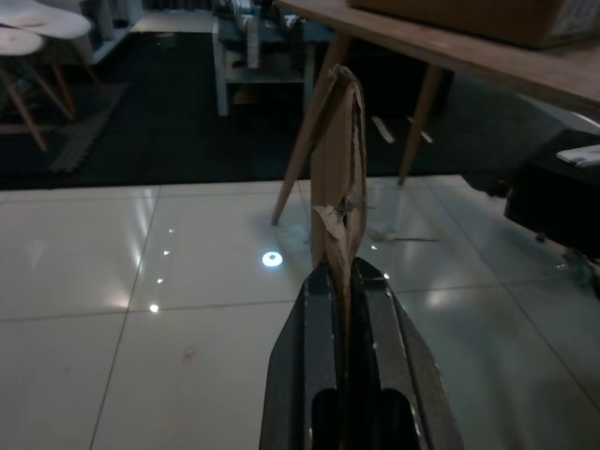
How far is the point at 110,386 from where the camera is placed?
858 mm

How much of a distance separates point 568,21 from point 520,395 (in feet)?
2.557

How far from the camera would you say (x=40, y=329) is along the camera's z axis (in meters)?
0.955

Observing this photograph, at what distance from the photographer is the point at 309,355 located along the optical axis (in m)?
0.068

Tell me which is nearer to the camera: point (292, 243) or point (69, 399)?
point (69, 399)

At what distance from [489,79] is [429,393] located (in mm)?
576

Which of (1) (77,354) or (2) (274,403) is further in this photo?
(1) (77,354)

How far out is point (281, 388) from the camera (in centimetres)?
6.6

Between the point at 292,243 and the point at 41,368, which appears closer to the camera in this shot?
the point at 41,368

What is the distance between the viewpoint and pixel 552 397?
2.937ft

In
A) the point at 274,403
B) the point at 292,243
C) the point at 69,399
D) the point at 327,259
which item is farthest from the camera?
the point at 292,243

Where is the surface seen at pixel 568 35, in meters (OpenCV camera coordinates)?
(0.441, -0.314, 0.635)

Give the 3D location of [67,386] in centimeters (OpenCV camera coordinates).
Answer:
(-52.8, 36.5, 85.4)

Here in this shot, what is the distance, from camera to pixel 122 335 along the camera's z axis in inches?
37.65

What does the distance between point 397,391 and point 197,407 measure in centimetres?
88.6

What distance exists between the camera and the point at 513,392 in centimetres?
89.2

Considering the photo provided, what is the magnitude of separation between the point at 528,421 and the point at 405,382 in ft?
3.287

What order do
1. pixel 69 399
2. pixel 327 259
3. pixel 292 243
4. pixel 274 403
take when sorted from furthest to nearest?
pixel 292 243 → pixel 69 399 → pixel 327 259 → pixel 274 403

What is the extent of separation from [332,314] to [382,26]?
0.764 metres

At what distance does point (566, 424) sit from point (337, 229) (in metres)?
1.044

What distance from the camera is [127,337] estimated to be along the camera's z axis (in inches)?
37.50

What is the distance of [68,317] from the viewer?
0.987 m

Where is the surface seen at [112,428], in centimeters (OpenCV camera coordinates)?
(-39.8, 42.9, 79.5)
